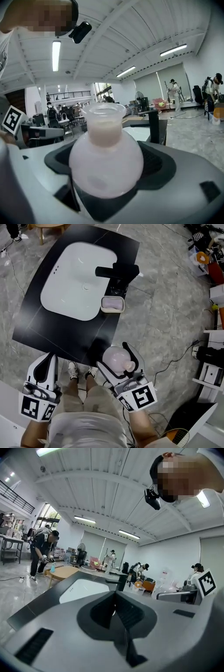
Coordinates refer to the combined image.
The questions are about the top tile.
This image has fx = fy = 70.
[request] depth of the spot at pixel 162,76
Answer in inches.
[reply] That's 122.2 in.
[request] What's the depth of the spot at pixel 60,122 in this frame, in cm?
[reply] Somewhere near 226.8 cm.
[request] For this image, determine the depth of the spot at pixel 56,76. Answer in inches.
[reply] Estimated at 87.5 in.
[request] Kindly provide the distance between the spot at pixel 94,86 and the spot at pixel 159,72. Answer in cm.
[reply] Around 675.9 cm, point to point.
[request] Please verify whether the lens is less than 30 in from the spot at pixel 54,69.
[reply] Nope.
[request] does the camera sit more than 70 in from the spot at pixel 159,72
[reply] Yep.
